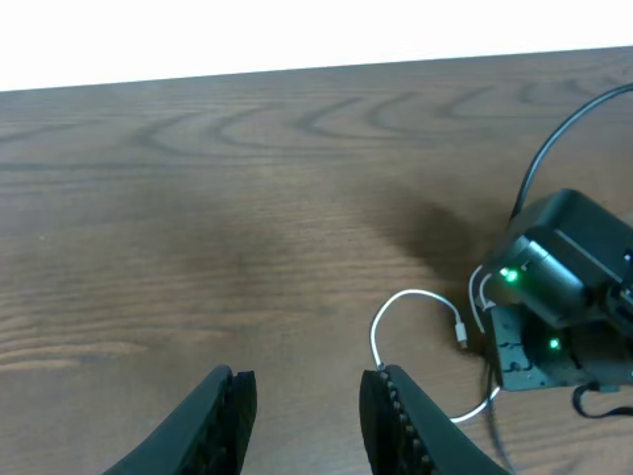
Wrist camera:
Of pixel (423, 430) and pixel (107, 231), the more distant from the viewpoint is pixel (107, 231).
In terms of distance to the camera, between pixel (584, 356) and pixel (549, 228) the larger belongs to pixel (584, 356).
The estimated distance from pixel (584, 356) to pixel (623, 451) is 22 cm.
